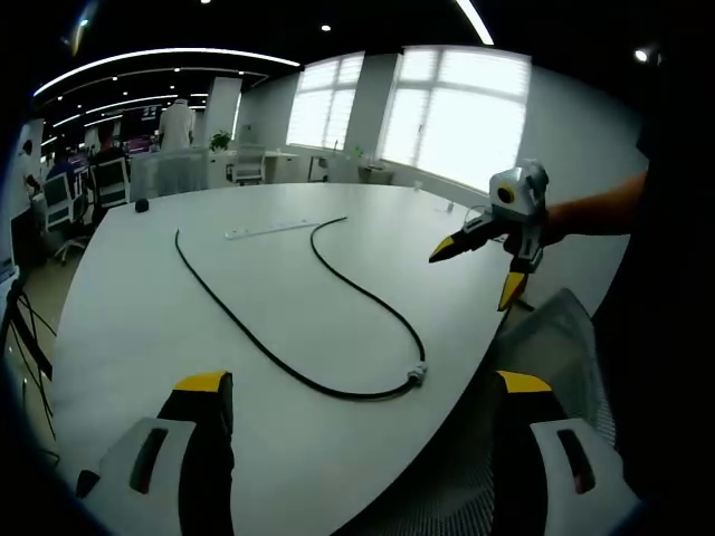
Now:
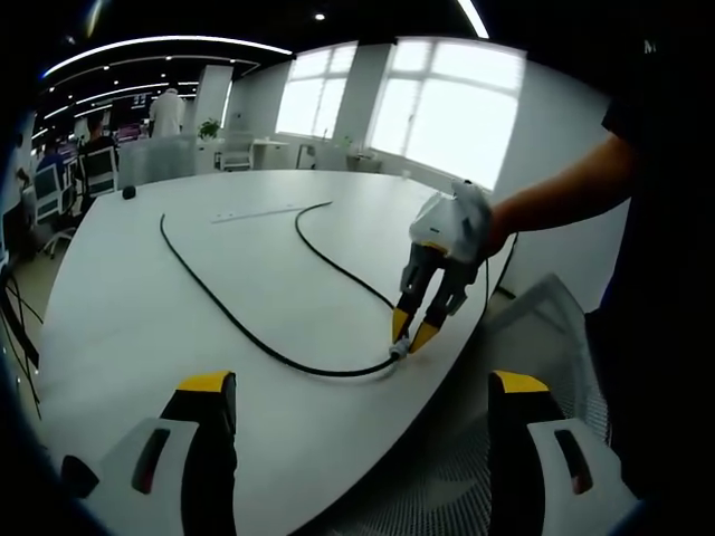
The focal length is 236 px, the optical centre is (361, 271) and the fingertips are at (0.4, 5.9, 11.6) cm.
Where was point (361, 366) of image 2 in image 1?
[379, 389]
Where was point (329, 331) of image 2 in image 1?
[347, 352]
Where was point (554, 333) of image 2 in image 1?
[570, 347]
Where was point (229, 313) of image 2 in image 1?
[246, 329]
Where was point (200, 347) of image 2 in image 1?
[217, 364]
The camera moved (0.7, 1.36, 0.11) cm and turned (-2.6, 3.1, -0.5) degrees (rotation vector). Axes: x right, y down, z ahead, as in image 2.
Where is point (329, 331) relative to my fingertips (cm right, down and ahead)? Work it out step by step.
In image 1: (347, 352)
Lens distortion: small
Without the rotation = (347, 352) rotated by (2.6, -3.1, 0.5) degrees = (334, 340)
Disparity in y = 340 − 331 = 9 px, too small to triangulate
Estimated depth ≈ 31.1 cm
Right of the camera ≈ -4.5 cm
Down from the camera ≈ 8.1 cm
From the fingertips = (right, down, depth) − fingertips = (-4.5, 8.1, 31.1) − (0.4, 5.9, 11.6) = (-4.9, 2.2, 19.5) cm
If I closed now, would that point be between the fingertips? no
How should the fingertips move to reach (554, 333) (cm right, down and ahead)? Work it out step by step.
In image 1: (570, 347)
Lens distortion: too large to triangulate
Estimated depth ≈ 21.9 cm
Right of the camera ≈ 24.6 cm
Down from the camera ≈ 8.0 cm
From the fingertips = (right, down, depth) − fingertips = (24.6, 8.0, 21.9) − (0.4, 5.9, 11.6) = (24.2, 2.1, 10.3) cm
If I closed now, would that point be between the fingertips? no
